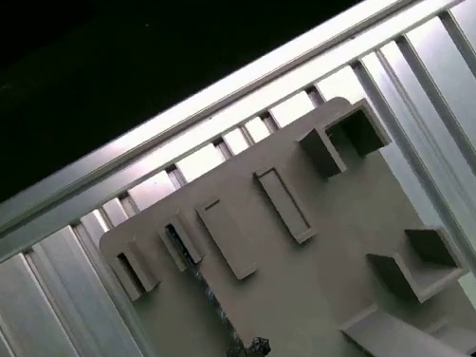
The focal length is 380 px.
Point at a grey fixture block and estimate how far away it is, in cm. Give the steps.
Location: (398, 267)
Edges: (386, 284), (449, 243)
Size in the image = √((449 − 386)² + (284 − 243)²) = 75 px
Physical size ≈ 4.8 cm
Depth = focal length × physical size ÷ size in the image = 380 × 4.8 ÷ 75 = 24.3 cm
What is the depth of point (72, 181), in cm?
26.8
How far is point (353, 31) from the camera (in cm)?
28.2
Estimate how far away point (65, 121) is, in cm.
104.1
